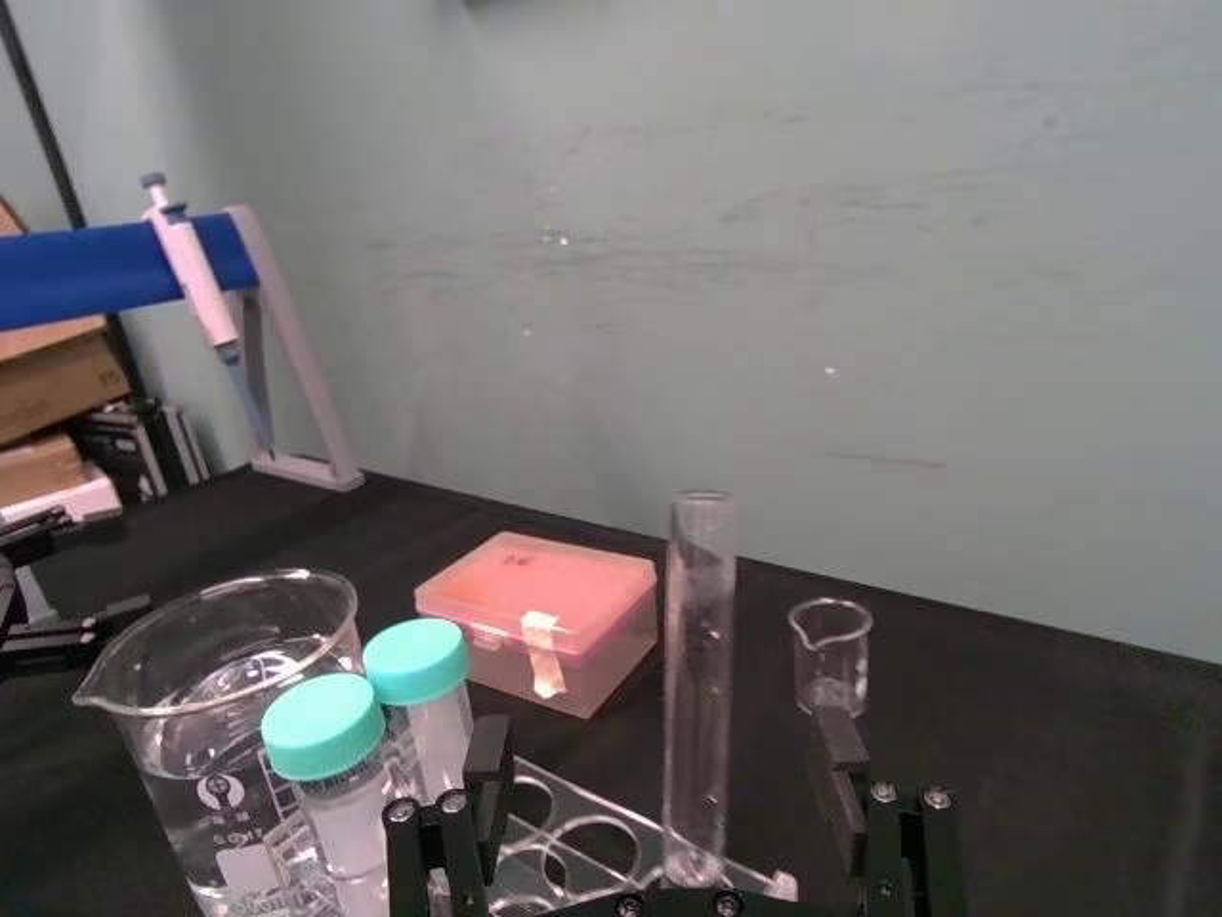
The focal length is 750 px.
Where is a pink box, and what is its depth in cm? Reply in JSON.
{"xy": [506, 583], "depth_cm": 43.5}
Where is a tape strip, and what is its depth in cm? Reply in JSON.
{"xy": [548, 656], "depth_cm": 39.3}
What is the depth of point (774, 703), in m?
0.397
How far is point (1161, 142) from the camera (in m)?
0.535
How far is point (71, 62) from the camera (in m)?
1.389
